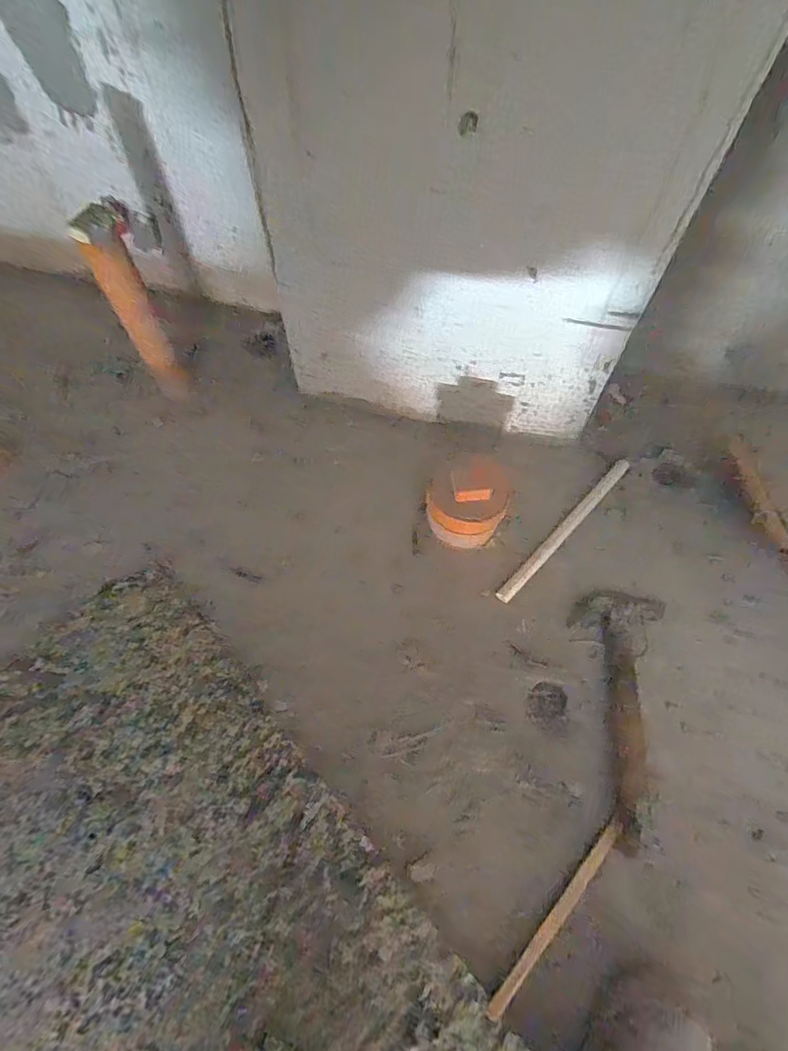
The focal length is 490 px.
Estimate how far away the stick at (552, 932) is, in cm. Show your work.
Edge pixels: (618, 824), (489, 1019)
Actual size ≈ 25.5 cm
Size in pixels = √((618 − 489)² + (1019 − 824)²) = 234 px
Distance = focal length × actual size ÷ size in pixels = 490 × 25.5 ÷ 234 = 53.4 cm
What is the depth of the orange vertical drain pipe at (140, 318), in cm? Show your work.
Edge pixels: (98, 241), (183, 397)
Actual size ≈ 27.9 cm
Size in pixels = √((183 − 98)² + (397 − 241)²) = 178 px
Distance = focal length × actual size ÷ size in pixels = 490 × 27.9 ÷ 178 = 76.8 cm
